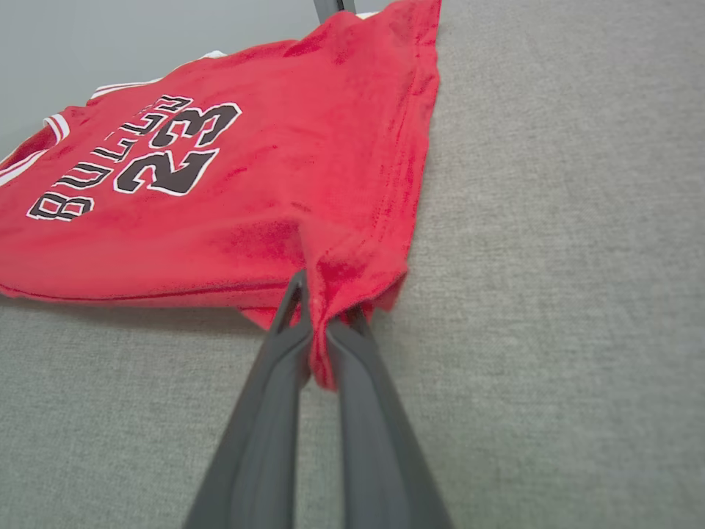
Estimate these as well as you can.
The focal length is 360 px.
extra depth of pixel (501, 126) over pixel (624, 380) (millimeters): 70
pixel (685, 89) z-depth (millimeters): 176
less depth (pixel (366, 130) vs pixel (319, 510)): pixel (319, 510)
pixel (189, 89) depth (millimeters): 300
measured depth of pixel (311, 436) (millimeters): 124
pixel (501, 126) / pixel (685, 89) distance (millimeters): 87
